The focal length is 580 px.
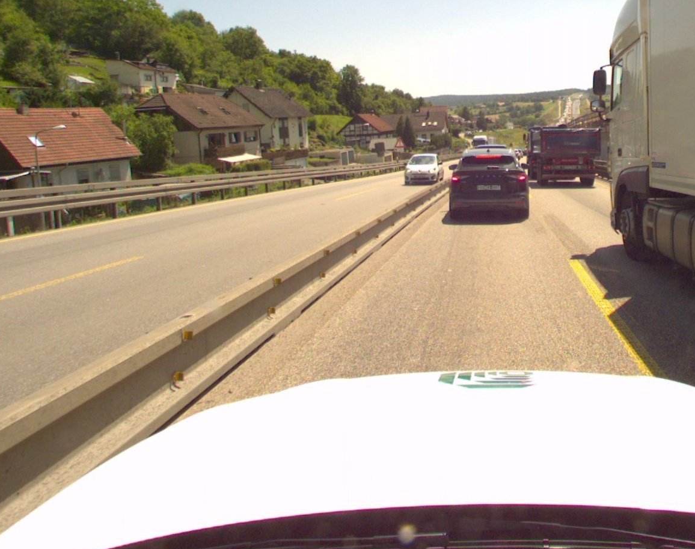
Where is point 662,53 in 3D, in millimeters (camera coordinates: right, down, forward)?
(3216, -2175, 5194)

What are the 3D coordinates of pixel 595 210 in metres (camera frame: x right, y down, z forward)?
(6.29, -1.48, 13.92)

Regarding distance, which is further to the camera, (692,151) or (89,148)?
(89,148)

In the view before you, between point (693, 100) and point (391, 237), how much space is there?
676 centimetres

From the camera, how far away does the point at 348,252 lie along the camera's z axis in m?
8.10

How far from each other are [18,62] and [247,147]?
39.0m

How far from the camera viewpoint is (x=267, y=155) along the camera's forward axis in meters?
78.1

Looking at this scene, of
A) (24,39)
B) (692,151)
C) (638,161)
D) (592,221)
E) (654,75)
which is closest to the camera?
(692,151)

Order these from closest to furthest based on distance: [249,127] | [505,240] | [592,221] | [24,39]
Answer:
[505,240], [592,221], [249,127], [24,39]

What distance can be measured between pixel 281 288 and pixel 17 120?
174ft

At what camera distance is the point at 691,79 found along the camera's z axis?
4517 mm

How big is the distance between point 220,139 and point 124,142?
11.3 m

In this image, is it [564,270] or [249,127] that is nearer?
[564,270]

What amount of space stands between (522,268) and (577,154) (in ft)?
56.5

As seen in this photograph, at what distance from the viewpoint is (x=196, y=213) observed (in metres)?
17.1

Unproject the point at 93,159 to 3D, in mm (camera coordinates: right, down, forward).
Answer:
(-20205, -9713, 52955)

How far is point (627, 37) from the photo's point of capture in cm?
681

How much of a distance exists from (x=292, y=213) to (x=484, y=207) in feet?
19.0

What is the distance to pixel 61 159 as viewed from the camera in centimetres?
5091

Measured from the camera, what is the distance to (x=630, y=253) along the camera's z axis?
7339 mm

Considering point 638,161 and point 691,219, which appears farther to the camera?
point 638,161

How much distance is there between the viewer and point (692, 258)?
5124 millimetres

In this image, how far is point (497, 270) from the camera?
744 centimetres
